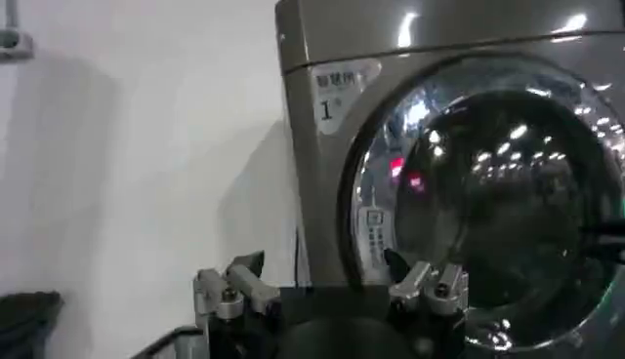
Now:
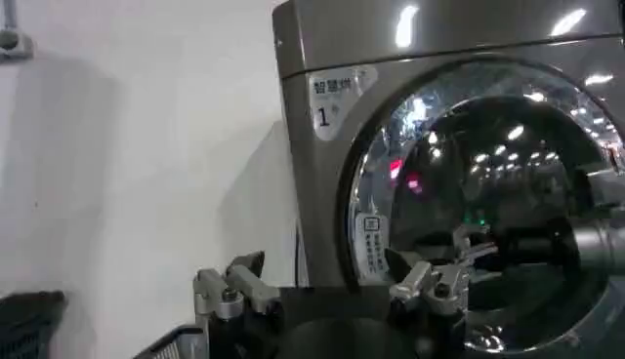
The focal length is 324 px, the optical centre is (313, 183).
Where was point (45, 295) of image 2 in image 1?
[41, 295]
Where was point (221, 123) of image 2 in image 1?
[221, 123]
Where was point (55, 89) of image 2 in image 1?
[55, 88]
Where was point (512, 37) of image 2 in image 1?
[515, 33]
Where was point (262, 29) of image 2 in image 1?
[263, 30]
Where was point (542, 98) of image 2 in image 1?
[546, 94]
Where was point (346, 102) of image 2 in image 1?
[348, 96]
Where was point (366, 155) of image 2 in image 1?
[367, 153]
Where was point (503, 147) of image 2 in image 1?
[506, 145]
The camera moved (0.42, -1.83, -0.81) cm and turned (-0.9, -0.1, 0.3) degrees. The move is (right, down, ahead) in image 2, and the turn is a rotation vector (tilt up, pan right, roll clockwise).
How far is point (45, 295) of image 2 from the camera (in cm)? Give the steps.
In image 1: (41, 295)
Lens distortion: small
With the camera's turn undone = (41, 295) rotated by (0.9, 0.1, -0.3) degrees = (44, 291)
Disparity in y = 291 - 295 = -4 px, too small to triangulate
Depth ≈ 125.1 cm
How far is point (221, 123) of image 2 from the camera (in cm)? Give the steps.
In image 1: (221, 123)
Lens distortion: small
With the camera's turn undone = (221, 123) rotated by (0.9, 0.1, -0.3) degrees = (221, 118)
Disparity in y = 118 - 123 = -5 px, too small to triangulate
Depth ≈ 135.6 cm
